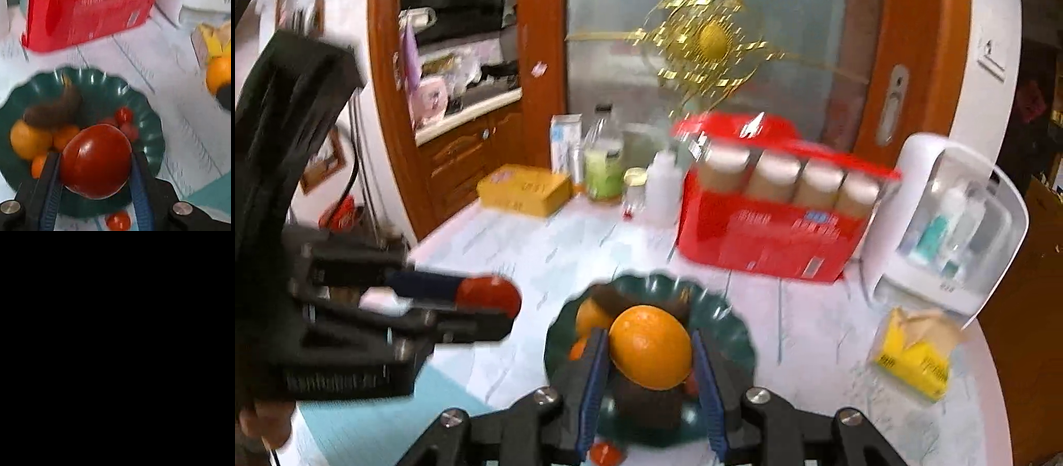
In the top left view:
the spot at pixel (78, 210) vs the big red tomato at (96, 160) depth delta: 181 mm
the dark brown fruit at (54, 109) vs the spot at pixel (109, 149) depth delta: 188 mm
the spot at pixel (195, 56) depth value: 531 mm
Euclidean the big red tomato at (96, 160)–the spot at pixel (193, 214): 49 mm
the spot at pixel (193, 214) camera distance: 84 mm
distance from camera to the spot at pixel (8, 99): 354 mm
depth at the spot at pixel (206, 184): 369 mm
